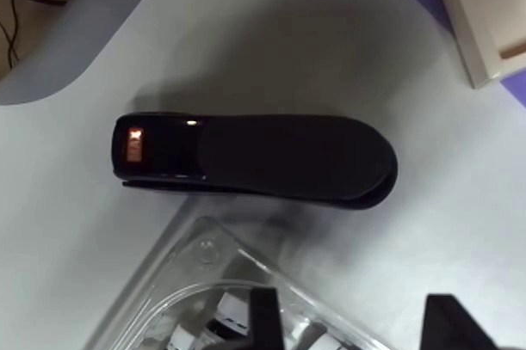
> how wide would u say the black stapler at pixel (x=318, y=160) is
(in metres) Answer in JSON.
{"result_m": 0.035}
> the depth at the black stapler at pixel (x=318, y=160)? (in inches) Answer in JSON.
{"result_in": 10.6}
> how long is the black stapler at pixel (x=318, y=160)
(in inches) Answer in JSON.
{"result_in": 5.0}
